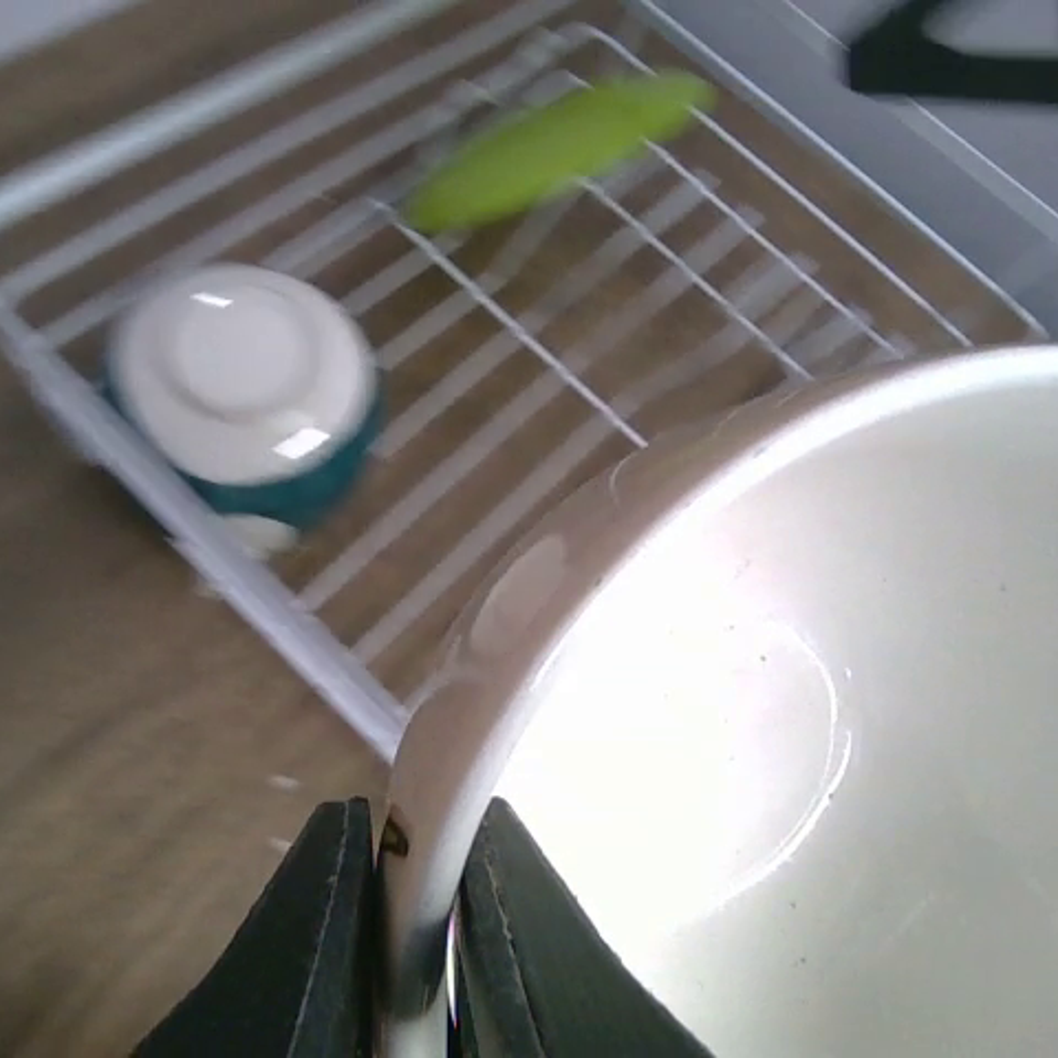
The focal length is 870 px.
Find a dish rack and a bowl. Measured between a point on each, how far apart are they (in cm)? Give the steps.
Dish rack: at (702, 276), depth: about 49.8 cm
Bowl: at (241, 369), depth: about 30.7 cm
Offset across the image: about 24.7 cm
Depth offset = 49.8 - 30.7 = 19.1 cm
Straight-line distance = sqrt(offset across the image^2 + depth offset^2) = sqrt(24.7^2 + 19.1^2) = 31.2 cm
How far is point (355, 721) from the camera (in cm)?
34.7
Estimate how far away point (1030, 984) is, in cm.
12.5
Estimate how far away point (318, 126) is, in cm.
47.8
